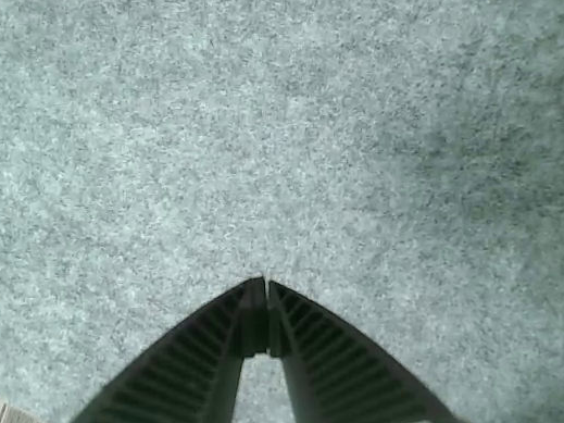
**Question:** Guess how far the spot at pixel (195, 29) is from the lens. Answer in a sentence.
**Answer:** The depth at the spot at pixel (195, 29) is 21.0 centimeters.

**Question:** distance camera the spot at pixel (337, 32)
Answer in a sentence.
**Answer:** Seen from the camera, the spot at pixel (337, 32) lies at a depth of 20.0 centimeters.

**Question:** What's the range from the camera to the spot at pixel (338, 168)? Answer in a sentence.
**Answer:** The spot at pixel (338, 168) sits 20.7 centimeters from the camera.

